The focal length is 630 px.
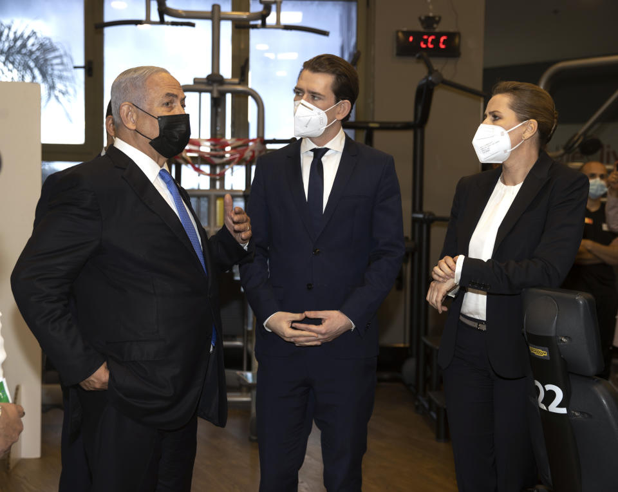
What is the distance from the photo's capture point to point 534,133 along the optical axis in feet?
6.44

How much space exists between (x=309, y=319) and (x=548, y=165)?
0.86m

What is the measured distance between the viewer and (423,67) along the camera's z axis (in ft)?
16.1

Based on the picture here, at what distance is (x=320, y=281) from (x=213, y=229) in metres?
1.99

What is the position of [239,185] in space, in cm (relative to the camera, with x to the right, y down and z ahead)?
(-53, -47, 486)

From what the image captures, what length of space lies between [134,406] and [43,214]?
0.56 m

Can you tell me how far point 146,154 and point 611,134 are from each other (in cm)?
753

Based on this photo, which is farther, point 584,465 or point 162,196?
point 162,196

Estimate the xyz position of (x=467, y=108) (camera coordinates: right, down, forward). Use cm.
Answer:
(124, -107, 496)

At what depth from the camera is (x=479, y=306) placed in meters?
1.92

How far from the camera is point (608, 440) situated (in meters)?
1.44

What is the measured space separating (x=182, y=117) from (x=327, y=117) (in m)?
0.47

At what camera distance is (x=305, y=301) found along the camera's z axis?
1.96 meters

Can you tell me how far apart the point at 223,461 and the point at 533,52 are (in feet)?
25.6

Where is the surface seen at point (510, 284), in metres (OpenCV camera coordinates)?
(0.57, 0.11, 1.78)

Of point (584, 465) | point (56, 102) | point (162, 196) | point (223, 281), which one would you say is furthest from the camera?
point (56, 102)

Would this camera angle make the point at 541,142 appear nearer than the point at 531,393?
No

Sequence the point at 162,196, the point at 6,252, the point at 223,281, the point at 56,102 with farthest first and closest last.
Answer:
the point at 56,102, the point at 223,281, the point at 6,252, the point at 162,196

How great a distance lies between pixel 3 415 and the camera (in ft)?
4.08

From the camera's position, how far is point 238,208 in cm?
183

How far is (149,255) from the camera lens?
63.4 inches

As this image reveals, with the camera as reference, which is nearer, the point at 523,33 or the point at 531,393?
the point at 531,393

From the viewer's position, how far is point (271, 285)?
202 cm
